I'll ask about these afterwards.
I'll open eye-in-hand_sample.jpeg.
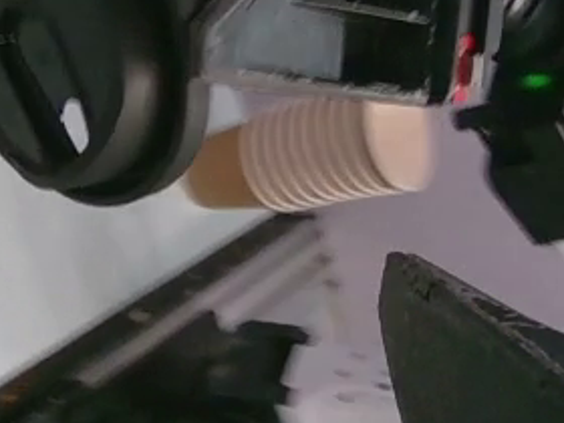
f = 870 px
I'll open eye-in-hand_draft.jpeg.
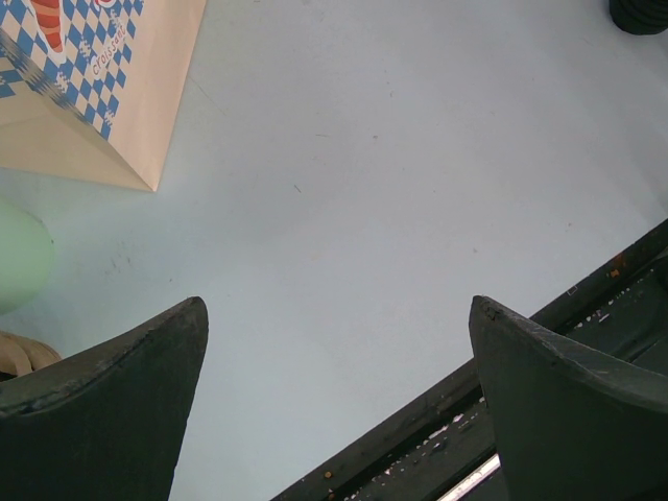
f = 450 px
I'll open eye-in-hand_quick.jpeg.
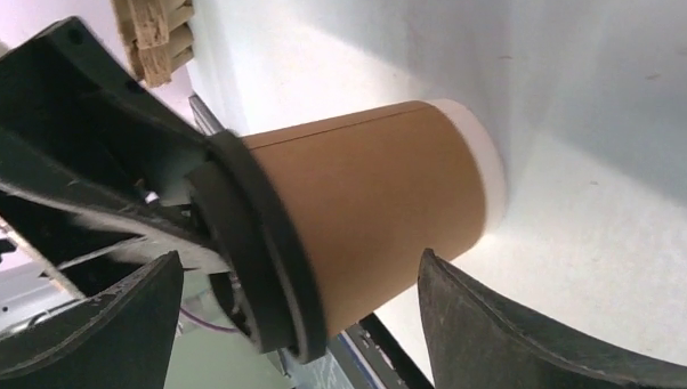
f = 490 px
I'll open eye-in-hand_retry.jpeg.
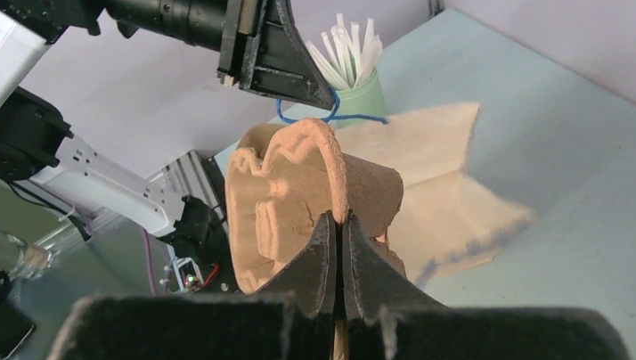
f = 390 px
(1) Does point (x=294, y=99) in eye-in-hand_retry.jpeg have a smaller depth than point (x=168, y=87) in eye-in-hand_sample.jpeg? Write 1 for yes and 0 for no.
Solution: 0
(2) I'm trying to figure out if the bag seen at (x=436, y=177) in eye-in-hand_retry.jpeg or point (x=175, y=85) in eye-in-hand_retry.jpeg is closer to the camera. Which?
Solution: The bag seen at (x=436, y=177) in eye-in-hand_retry.jpeg.
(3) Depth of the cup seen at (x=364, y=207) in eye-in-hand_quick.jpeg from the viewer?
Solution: 16.3 cm.
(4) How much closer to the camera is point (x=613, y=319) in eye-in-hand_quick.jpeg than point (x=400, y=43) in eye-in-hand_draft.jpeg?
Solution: 35.9 cm.
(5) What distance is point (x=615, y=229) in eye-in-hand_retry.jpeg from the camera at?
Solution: 53.7 cm.
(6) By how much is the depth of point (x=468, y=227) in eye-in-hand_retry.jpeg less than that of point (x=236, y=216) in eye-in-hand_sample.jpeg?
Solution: 23.0 cm.
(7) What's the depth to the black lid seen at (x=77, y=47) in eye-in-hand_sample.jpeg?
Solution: 20.9 cm.
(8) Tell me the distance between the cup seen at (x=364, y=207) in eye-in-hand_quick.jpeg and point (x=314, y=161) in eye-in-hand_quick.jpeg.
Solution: 2.2 cm.
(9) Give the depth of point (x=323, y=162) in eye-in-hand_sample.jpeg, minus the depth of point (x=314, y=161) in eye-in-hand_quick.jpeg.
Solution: 51.8 cm.
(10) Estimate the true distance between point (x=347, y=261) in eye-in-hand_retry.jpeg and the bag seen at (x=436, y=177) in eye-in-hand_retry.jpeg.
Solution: 63.1 cm.
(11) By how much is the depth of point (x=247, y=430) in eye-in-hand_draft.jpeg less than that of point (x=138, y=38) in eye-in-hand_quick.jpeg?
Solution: 12.8 cm.
